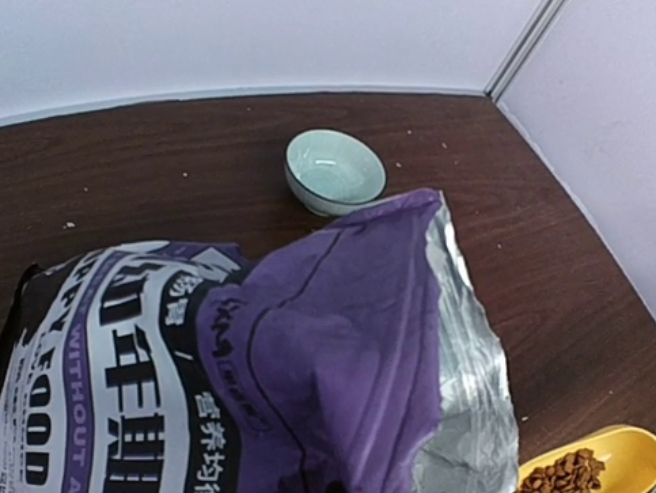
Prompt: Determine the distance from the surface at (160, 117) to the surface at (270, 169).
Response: Around 15.7 centimeters.

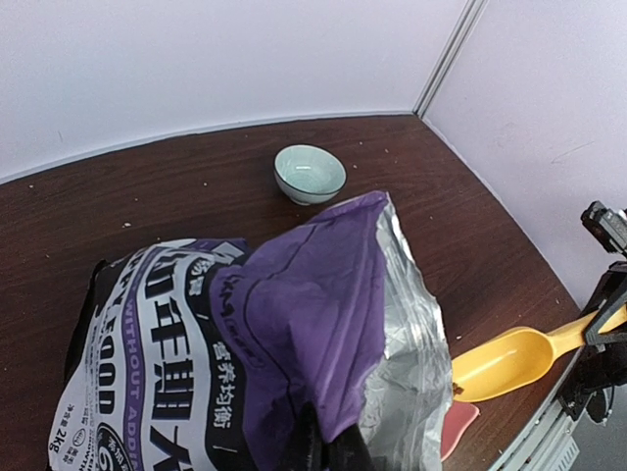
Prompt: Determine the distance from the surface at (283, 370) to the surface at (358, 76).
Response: Around 72.7 centimeters.

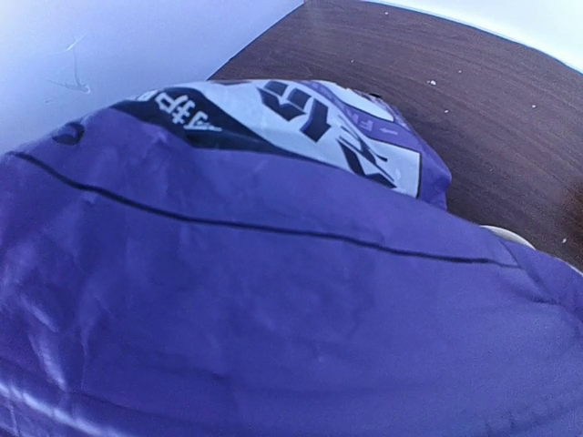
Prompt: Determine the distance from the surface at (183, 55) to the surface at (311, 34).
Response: Around 24.5 centimeters.

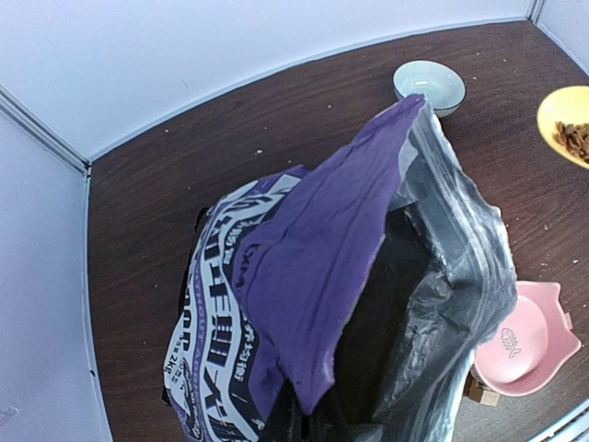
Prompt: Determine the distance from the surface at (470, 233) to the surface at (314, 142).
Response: Around 35.7 centimeters.

